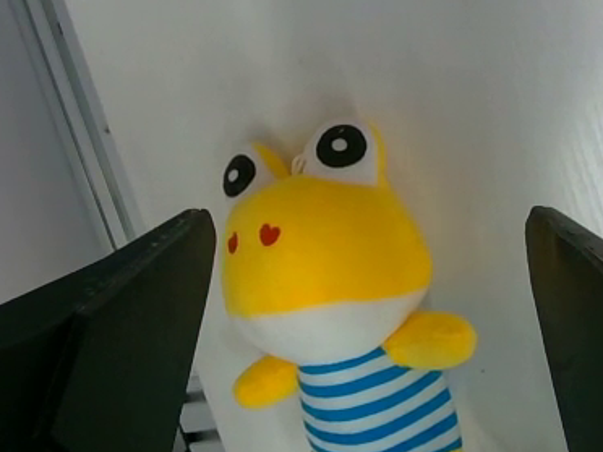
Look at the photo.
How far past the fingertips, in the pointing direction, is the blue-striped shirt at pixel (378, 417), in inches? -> About 0.5 inches.
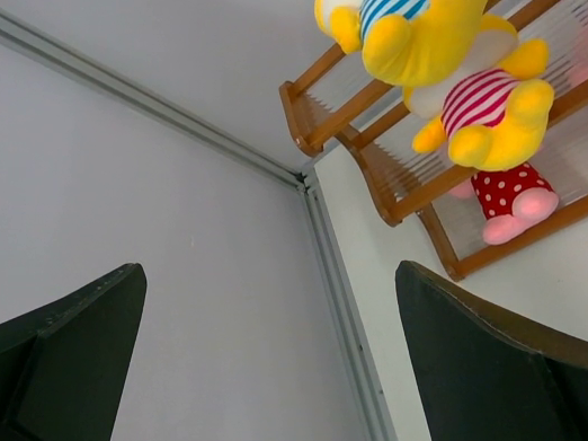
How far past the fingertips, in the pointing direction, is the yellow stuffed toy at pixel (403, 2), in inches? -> About 9.5 inches.
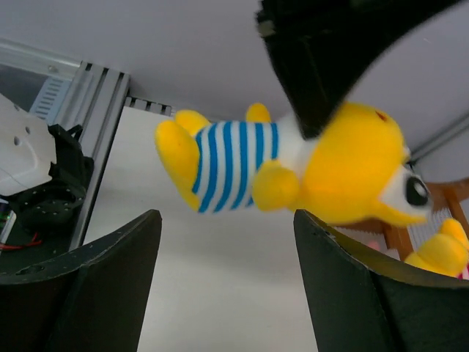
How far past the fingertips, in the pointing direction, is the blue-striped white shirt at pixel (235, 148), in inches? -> About 2.9 inches.
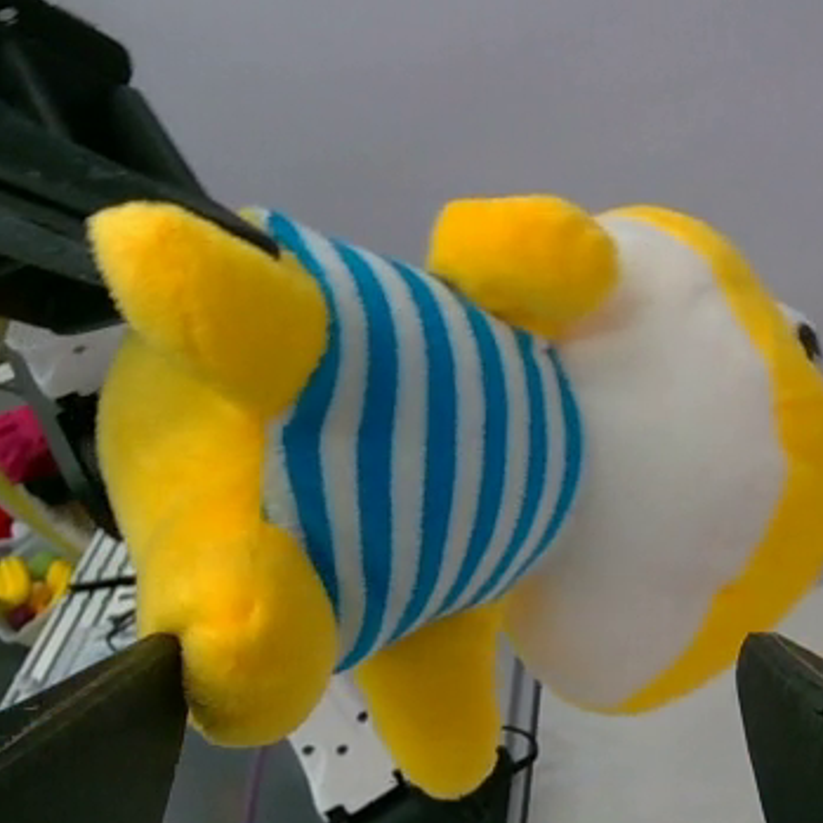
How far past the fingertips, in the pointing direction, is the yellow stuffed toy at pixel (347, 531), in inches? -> About 0.4 inches.
